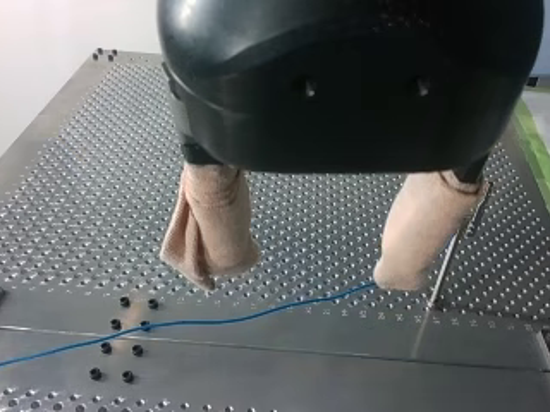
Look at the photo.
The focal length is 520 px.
Measured from the camera, the spot at (480, 309) is 580mm away.
The z-distance from the camera to the spot at (516, 256) is 653mm.
Relative to the camera, the spot at (97, 122) sits at a depth of 874mm.
The spot at (531, 181) appears at a camera distance of 795mm.
The spot at (24, 76) appears at a camera distance of 1700mm.
